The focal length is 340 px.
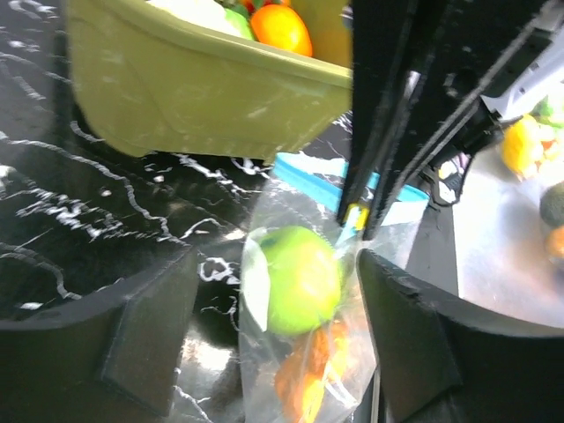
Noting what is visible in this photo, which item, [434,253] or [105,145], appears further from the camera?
[434,253]

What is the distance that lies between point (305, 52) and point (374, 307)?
0.33 m

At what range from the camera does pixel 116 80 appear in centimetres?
23.1

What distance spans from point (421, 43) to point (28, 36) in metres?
0.37

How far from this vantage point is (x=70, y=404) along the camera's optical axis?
6.4 centimetres

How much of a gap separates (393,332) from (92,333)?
0.08 metres

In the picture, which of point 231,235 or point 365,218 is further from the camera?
point 231,235

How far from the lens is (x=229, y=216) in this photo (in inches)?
13.71

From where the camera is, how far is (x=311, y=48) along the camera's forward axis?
0.39 m

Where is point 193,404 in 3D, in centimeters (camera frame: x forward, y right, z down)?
(26.5, -7.0, 14.7)

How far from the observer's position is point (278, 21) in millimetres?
368

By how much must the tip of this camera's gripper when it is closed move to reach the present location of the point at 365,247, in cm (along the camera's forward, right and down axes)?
(1.2, 4.0, -0.4)

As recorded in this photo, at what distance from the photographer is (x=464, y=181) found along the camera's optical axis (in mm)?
572

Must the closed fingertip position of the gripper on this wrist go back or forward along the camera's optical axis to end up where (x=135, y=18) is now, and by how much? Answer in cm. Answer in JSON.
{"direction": "forward", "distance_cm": 2.6}

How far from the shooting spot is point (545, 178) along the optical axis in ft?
2.44

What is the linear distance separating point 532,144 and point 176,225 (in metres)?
0.71

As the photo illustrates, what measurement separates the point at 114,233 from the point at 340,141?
0.32 m

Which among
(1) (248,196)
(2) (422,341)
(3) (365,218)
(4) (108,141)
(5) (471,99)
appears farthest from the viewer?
(1) (248,196)

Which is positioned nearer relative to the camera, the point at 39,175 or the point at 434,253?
the point at 39,175

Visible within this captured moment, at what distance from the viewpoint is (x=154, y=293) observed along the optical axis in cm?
9.7

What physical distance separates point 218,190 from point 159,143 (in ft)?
0.27

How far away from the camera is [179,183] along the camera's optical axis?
335 millimetres

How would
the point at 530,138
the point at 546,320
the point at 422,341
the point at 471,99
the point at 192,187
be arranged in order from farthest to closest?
the point at 530,138 > the point at 546,320 > the point at 192,187 > the point at 471,99 > the point at 422,341

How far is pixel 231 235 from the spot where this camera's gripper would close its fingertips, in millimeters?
198

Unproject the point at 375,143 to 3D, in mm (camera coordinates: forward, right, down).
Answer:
(126, 34, -26)

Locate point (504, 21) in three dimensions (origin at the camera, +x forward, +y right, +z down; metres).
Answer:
(0.080, 0.052, -0.046)

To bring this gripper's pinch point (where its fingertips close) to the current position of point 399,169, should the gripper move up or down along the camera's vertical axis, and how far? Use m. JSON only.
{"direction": "up", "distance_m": 0.036}
